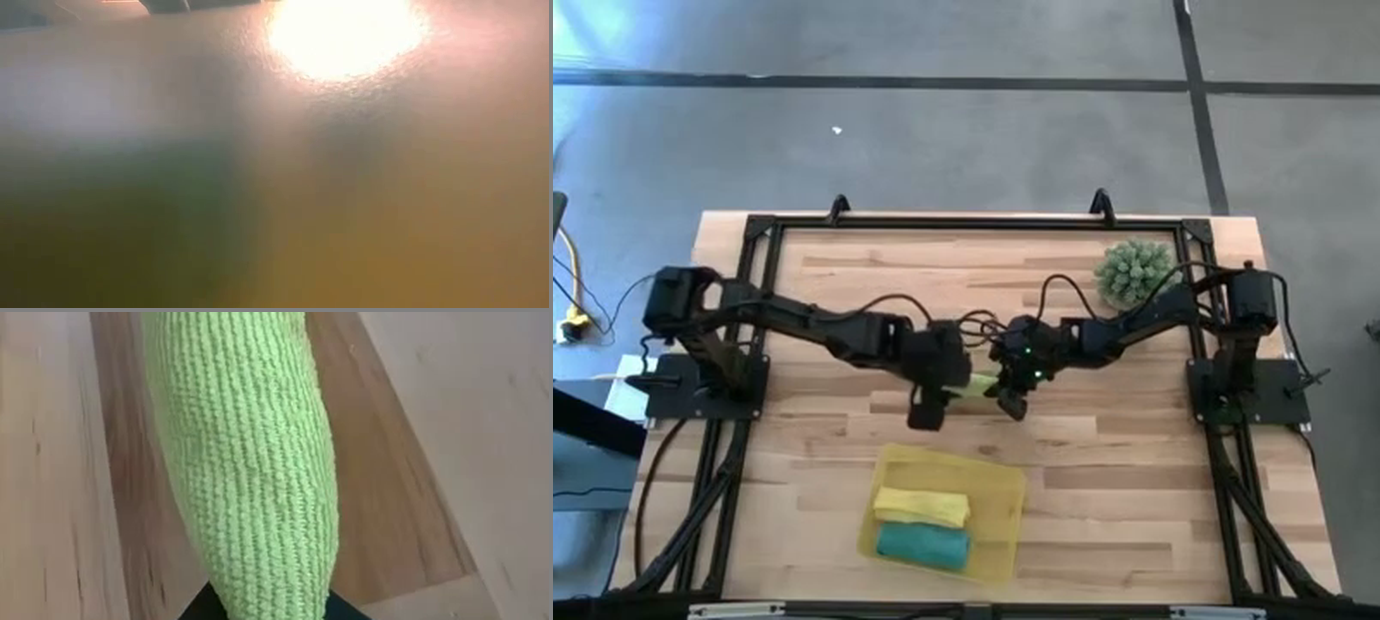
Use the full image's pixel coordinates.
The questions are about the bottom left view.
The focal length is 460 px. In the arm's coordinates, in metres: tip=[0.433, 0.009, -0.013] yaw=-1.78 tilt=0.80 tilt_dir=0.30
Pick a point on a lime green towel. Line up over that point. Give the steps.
Lime green towel: pixel (248, 464)
Spot straight below the gripper: (263, 585)
Error right in the picture ≈ 0.013 m, ignoring height (the point only appears left of the landing spot because of the viewpoint)
Error up in the picture ≈ 0.014 m
Picture right, in the arm's axes = (cos(yaw), sin(yaw)) = (cos(-1.78), sin(-1.78)) = (-0.208, -0.978)
Picture up, in the arm's axes = (-sin(yaw), cos(yaw)) = (0.978, -0.208)
Move = error right * picture right + error up * picture up = 0.013 * (-0.208, -0.978) + 0.014 * (0.978, -0.208) = (0.011, -0.016) m
Goal = tip + move = (0.433, 0.009) + (0.011, -0.016) = (0.444, -0.007) m
Length of the move = sqrt(0.011^2 + (-0.016)^2) = 0.019 m
Lined up before the move (within 0.02 m)? 0.019 < 0.02, so yes
